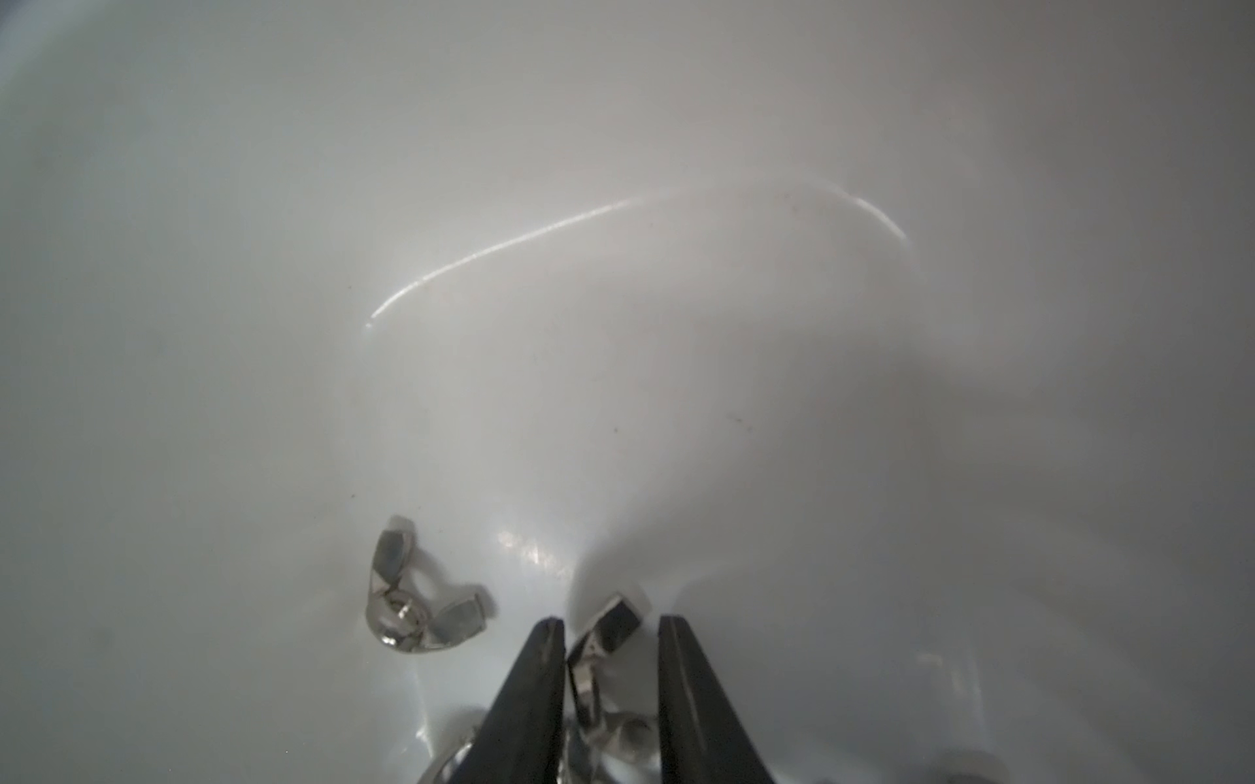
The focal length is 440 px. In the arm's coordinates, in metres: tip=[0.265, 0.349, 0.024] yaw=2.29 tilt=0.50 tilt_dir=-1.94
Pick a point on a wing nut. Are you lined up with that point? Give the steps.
Wing nut: at (604, 645)
Spot straight below the gripper: (619, 639)
Gap right in the picture ≈ -0.003 m
Gap up in the picture ≈ 0.000 m
Picture right, in the arm's axes = (cos(yaw), sin(yaw)) = (cos(2.29), sin(2.29)) = (-0.659, 0.752)
Picture up, in the arm's axes = (-sin(yaw), cos(yaw)) = (-0.752, -0.659)
Move = gap right * picture right + gap up * picture up = -0.003 * (-0.659, 0.752) + 0.000 * (-0.752, -0.659) = (0.002, -0.002) m
New position = tip + move = (0.265, 0.349) + (0.002, -0.002) = (0.267, 0.347) m
Length of the move = sqrt(0.002^2 + (-0.002)^2) = 0.003 m
Lined up (within 0.02 m)? 0.003 < 0.02, so yes
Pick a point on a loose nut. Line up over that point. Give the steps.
Loose nut: at (414, 604)
Spot straight below the gripper: (619, 639)
Gap right in the picture ≈ -0.055 m
Gap up in the picture ≈ -0.001 m
Picture right, in the arm's axes = (cos(yaw), sin(yaw)) = (cos(2.29), sin(2.29)) = (-0.659, 0.752)
Picture up, in the arm's axes = (-sin(yaw), cos(yaw)) = (-0.752, -0.659)
Move = gap right * picture right + gap up * picture up = -0.055 * (-0.659, 0.752) + (-0.001) * (-0.752, -0.659) = (0.037, -0.041) m
New position = tip + move = (0.265, 0.349) + (0.037, -0.041) = (0.302, 0.308) m
Length of the move = sqrt(0.037^2 + (-0.041)^2) = 0.055 m
Lined up before the move (within 0.02 m)? 0.055 >= 0.02, so no
